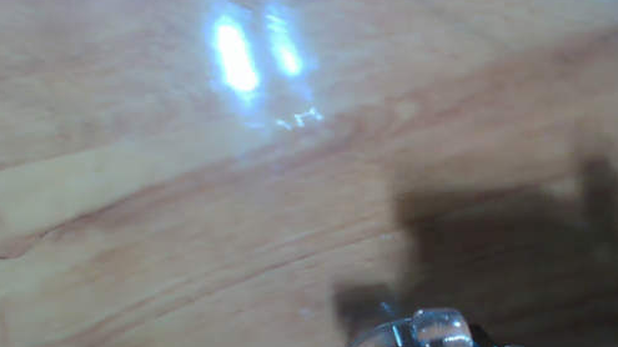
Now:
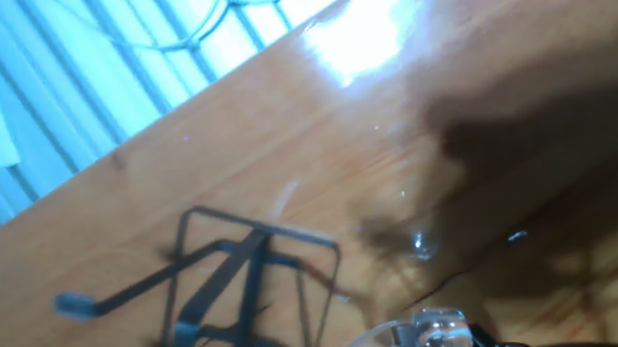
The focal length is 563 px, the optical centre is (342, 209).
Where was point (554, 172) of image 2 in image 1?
[127, 171]
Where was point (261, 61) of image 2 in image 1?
out of view
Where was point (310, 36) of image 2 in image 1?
out of view
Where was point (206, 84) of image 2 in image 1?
out of view
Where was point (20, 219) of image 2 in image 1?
out of view
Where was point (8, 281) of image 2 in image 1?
out of view
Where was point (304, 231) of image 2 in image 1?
out of view
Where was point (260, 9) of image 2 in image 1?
out of view
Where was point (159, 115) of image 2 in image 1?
out of view
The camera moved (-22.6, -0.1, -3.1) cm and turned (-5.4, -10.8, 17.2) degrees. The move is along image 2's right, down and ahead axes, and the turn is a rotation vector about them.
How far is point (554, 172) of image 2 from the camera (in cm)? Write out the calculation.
In image 1: (127, 171)
Lens distortion: small
Corrected for the turn = (127, 171) rotated by (5.4, 10.8, -17.2) degrees = (230, 168)
Parallax in x = 230 - 554 = -324 px
Pixels from centre = 230 - 342 = -112 px
Depth = (focal length * move right - pixels from centre * move ahead) / parallax = (563 * (-22.6) - (-112) * (-3.1)) / (-324) = (-12723.8 - 347.2) / (-324) = -13071 / (-324) = 40.3 cm
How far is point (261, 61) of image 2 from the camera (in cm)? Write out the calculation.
In image 1: out of view, so can't triangulate
Estimated depth ~ 40.7 cm
